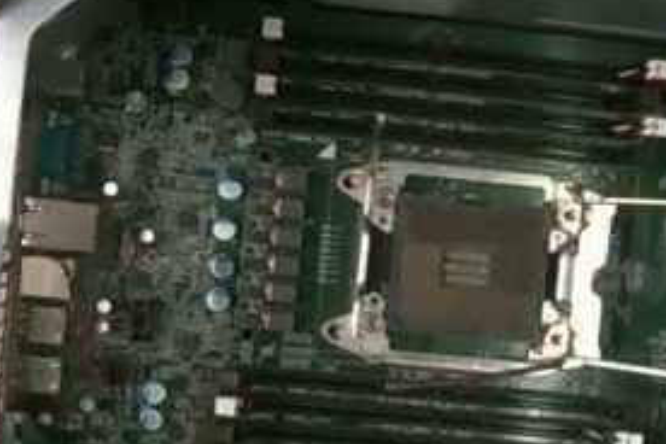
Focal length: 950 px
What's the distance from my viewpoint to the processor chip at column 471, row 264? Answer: 35.7 centimeters
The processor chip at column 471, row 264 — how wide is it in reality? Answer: 5.9 centimeters
